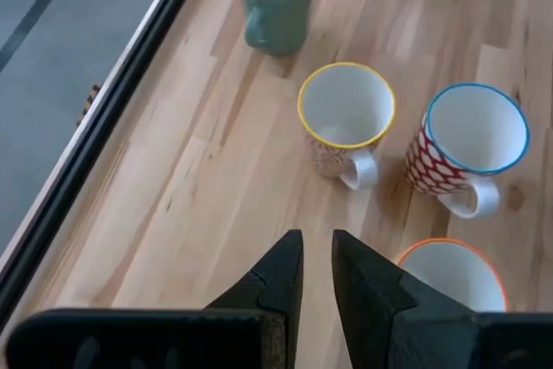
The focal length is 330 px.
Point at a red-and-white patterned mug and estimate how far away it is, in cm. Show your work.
Location: (471, 138)
Endpoints: (440, 201), (497, 89)
Apparent span = √((497 - 440)² + (201 - 89)²) = 126 px
Actual span ≈ 11.4 cm
Distance from the camera = focal length · actual span / apparent span = 330 · 11.4 / 126 = 29.9 cm
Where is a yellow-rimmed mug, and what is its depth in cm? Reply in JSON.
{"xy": [346, 100], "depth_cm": 33.5}
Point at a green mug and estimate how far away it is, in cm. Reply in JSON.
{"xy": [275, 22], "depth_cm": 37.0}
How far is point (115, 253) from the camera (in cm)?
35.6
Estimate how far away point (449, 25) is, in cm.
44.3
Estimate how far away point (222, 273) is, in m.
0.35
